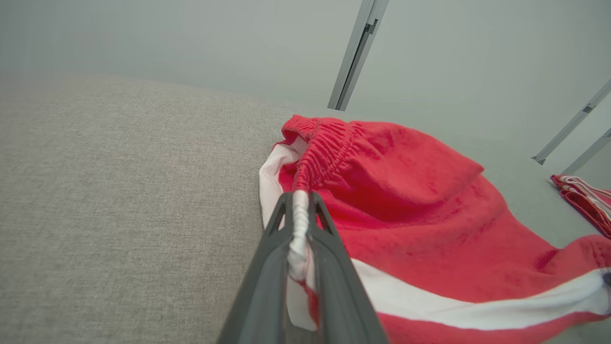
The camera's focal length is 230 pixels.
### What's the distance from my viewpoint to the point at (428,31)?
0.603 m

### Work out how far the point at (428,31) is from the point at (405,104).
0.208 m

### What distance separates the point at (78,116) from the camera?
0.223 m

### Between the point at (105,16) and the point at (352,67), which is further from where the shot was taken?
The point at (352,67)

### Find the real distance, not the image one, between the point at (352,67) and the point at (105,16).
0.572 m

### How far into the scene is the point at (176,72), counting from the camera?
0.553 m

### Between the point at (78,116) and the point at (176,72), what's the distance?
0.383 m

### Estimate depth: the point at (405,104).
0.736 m

